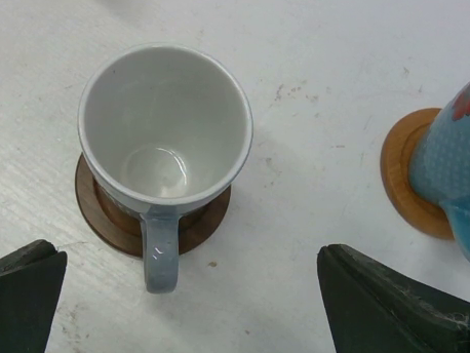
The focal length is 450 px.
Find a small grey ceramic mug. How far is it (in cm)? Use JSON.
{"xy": [166, 117], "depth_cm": 23.0}
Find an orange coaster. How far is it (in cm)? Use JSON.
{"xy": [423, 214], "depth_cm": 28.0}
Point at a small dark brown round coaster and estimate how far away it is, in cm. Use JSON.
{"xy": [112, 223], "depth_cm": 24.9}
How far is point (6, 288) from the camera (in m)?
0.11
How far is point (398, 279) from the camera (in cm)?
10.7
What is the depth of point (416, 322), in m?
0.09
